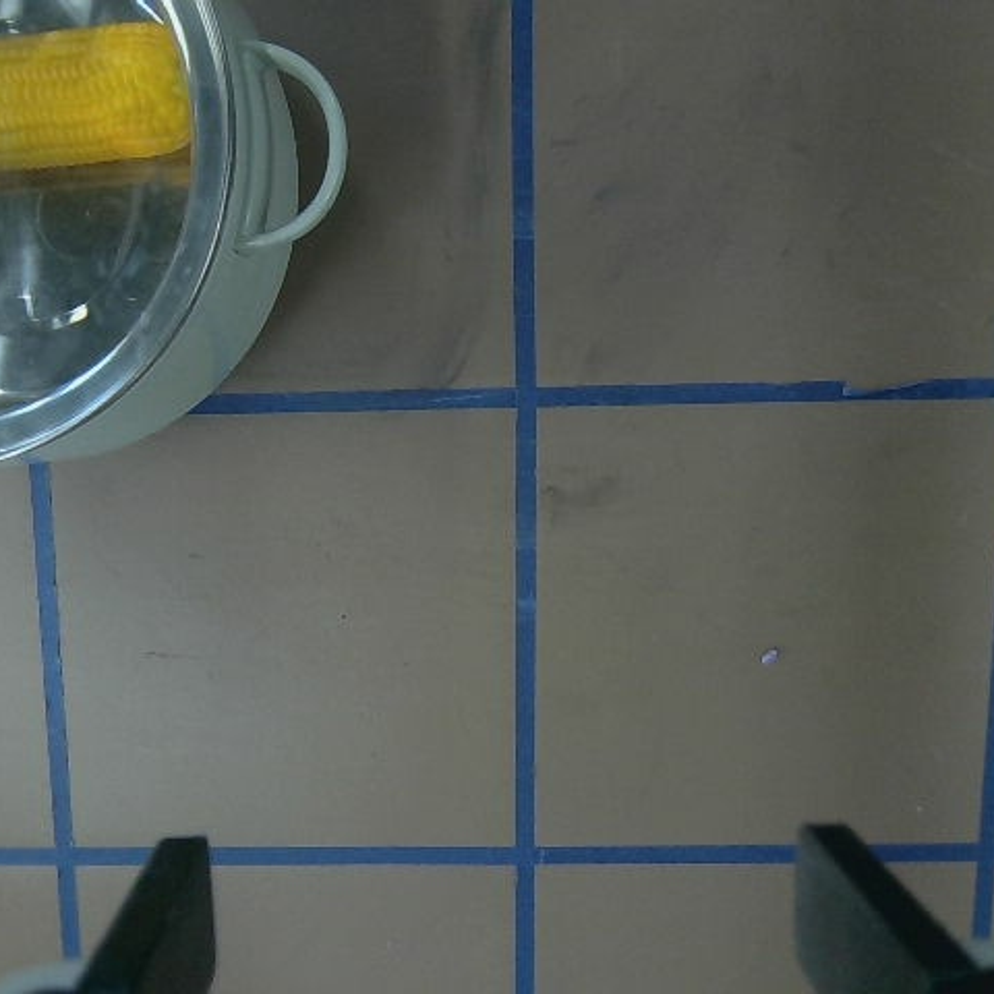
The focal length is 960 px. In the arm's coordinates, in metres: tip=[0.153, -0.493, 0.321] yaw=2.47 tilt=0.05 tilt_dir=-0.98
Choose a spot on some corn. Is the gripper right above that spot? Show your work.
Corn: at (81, 94)
Where the gripper would land: (479, 562)
Gap right in the picture ≈ -0.149 m
Gap up in the picture ≈ 0.197 m
Picture right, in the arm's axes = (cos(yaw), sin(yaw)) = (cos(2.47), sin(2.47)) = (-0.783, 0.622)
Picture up, in the arm's axes = (-sin(yaw), cos(yaw)) = (-0.622, -0.783)
Move = gap right × picture right + gap up × picture up = -0.149 × (-0.783, 0.622) + 0.197 × (-0.622, -0.783) = (-0.006, -0.247) m
Goal = tip + move = (0.153, -0.493) + (-0.006, -0.247) = (0.147, -0.740) m
Length of the move = √((-0.006)² + (-0.247)²) = 0.247 m
Lined up (within 0.02 m)? 0.247 ≥ 0.02, so no
